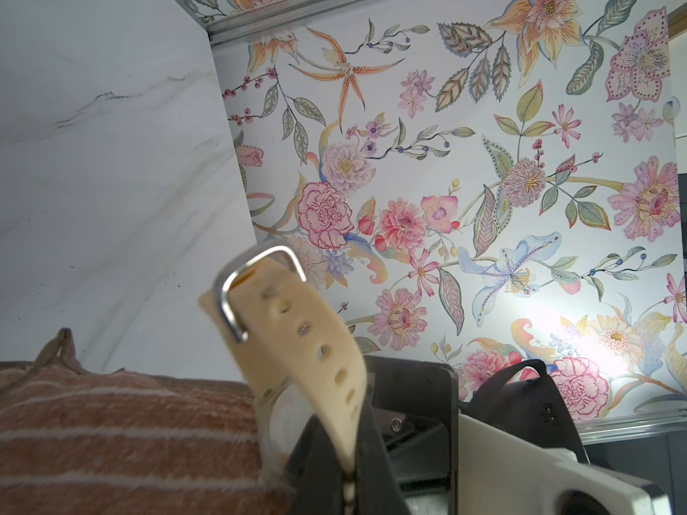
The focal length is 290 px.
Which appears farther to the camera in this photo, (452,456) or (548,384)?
(548,384)

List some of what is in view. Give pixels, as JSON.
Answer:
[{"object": "cloth", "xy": [96, 428]}, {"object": "buckled strap", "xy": [302, 331]}]

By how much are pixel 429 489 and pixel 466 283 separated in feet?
2.038

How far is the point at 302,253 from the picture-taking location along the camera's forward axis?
722 mm

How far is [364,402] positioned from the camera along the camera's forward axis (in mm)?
88

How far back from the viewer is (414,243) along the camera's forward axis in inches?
27.01

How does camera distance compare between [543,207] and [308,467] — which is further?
[543,207]

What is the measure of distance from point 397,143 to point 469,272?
0.334 meters

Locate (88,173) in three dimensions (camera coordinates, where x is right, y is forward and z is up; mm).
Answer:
(-257, 305, 80)

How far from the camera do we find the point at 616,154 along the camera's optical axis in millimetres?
600

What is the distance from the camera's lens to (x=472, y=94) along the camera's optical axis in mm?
625

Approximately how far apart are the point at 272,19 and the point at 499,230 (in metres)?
0.678

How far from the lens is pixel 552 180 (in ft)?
2.057

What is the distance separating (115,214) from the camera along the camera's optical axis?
1.075 feet

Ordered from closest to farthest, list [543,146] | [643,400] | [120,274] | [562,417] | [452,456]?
[452,456], [562,417], [120,274], [543,146], [643,400]

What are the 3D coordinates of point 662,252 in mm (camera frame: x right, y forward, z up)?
(723, 615, 10)

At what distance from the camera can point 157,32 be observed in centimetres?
44.5

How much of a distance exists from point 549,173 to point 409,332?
1.551 feet
